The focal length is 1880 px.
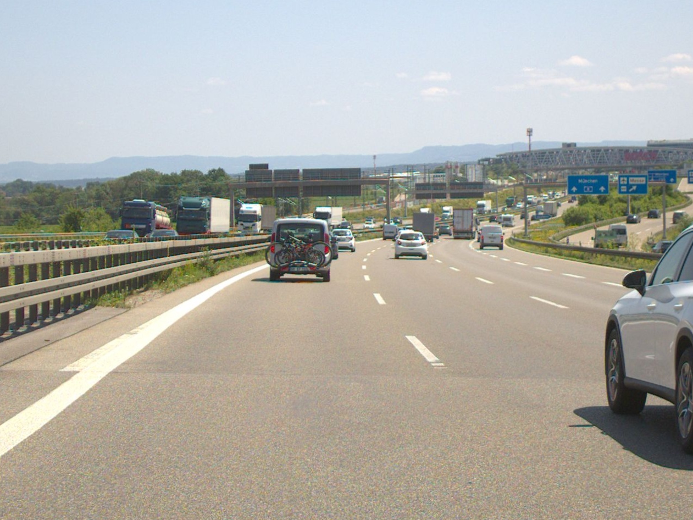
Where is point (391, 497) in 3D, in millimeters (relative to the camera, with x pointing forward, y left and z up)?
(10627, -254, -1328)

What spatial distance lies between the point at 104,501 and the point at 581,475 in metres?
3.13

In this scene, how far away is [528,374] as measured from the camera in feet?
66.2

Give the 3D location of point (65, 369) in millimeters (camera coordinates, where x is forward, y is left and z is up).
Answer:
(19256, 2887, -1115)

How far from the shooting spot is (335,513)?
10.1 metres

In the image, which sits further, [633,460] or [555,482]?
[633,460]

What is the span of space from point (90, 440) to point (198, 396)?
11.7ft

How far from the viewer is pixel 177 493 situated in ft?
35.2

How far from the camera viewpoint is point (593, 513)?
10241 millimetres

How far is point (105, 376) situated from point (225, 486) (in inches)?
309

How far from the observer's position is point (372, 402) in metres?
16.4

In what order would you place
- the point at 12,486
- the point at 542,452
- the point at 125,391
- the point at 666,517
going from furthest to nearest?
the point at 125,391 > the point at 542,452 > the point at 12,486 > the point at 666,517

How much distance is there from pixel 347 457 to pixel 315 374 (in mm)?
6844

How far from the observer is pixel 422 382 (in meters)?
18.7

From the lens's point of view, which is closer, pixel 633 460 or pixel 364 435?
pixel 633 460

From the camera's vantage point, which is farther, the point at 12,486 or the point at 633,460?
the point at 633,460

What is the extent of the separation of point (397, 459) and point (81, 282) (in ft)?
58.3

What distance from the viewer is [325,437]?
13534 millimetres

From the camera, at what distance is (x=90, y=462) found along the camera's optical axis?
39.5ft

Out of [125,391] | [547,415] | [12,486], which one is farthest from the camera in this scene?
[125,391]

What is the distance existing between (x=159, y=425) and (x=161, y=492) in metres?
3.66

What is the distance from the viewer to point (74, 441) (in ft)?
43.9

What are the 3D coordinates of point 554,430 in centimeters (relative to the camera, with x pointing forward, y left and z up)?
(1436, -158, -129)
